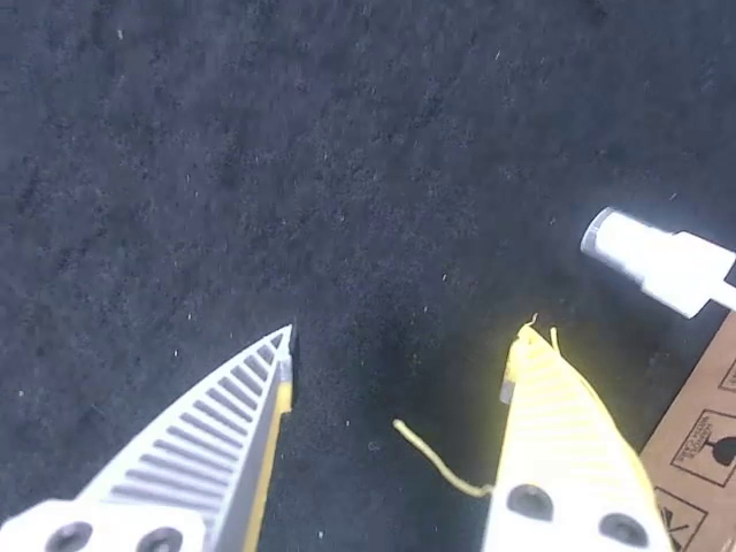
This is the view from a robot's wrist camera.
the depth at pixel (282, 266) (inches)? Estimated at 6.7 inches.
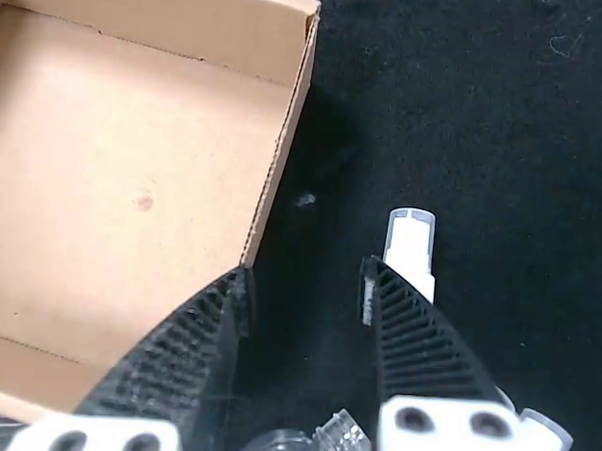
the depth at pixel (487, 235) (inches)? Estimated at 7.2 inches.
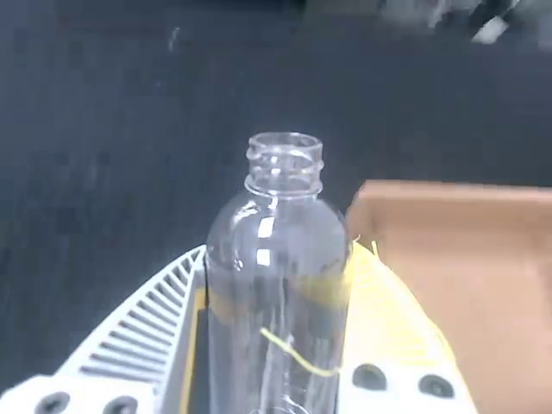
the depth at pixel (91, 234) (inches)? Estimated at 12.0 inches.
